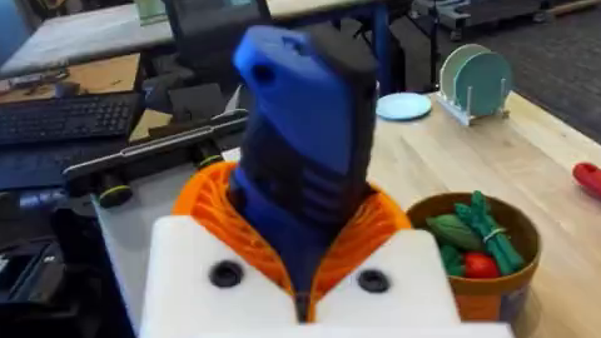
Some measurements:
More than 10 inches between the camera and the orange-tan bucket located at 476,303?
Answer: yep
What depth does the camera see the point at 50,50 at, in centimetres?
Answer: 216.6 centimetres, roughly.
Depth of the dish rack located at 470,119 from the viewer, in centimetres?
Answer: About 83.4 centimetres.
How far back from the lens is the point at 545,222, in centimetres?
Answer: 61.2 centimetres.
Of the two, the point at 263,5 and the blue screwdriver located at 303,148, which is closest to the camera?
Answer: The blue screwdriver located at 303,148 is in front.
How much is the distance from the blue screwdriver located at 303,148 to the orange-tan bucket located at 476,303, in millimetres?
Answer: Around 360 millimetres.
